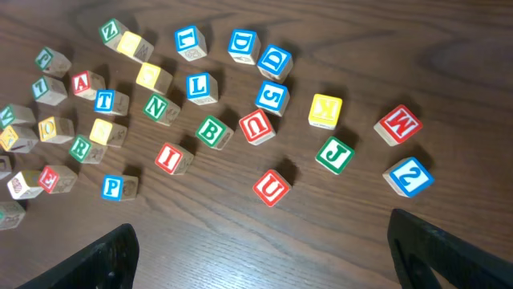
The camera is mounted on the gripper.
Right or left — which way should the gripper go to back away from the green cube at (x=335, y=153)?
left

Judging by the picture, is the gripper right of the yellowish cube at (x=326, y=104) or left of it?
left

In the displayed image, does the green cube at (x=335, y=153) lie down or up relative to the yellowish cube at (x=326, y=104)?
down

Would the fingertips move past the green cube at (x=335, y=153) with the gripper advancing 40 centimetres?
Yes

